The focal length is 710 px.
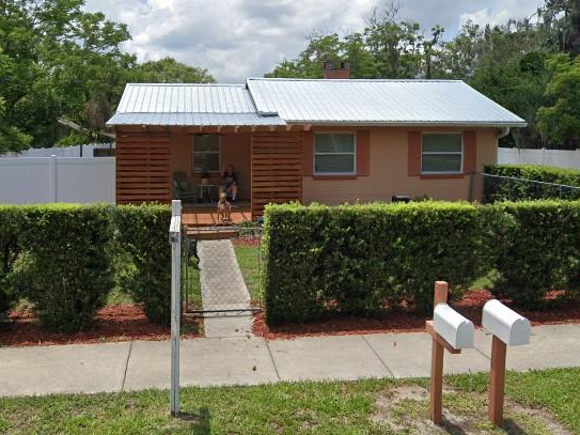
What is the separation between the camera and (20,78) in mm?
25402

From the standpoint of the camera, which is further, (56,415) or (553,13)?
(553,13)

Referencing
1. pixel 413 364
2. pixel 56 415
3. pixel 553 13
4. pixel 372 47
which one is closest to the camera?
pixel 56 415

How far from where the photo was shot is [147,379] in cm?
570

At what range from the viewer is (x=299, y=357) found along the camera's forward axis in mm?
6367

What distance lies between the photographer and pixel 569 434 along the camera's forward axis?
4.61 metres

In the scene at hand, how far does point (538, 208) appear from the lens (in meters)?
7.72

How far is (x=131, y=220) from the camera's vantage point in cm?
706

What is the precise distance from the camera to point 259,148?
16.3 m

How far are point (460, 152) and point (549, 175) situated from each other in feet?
9.22

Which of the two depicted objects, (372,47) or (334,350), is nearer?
(334,350)

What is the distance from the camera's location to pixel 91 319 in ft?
23.6

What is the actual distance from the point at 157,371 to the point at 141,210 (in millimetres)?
1809

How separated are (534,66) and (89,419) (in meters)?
36.6

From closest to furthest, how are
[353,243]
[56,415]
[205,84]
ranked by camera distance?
[56,415] → [353,243] → [205,84]

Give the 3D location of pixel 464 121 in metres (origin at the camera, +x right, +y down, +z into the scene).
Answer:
(4.37, -2.41, 17.79)

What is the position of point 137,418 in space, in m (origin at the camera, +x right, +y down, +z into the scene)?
(-1.02, 1.35, 4.81)

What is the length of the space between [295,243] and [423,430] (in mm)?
2939

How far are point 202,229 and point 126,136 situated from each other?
4.25m

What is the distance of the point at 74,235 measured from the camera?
7.03 m

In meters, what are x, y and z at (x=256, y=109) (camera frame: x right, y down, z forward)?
(-0.82, -2.69, 17.83)

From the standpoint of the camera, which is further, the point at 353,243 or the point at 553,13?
the point at 553,13

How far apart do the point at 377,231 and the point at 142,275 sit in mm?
2430
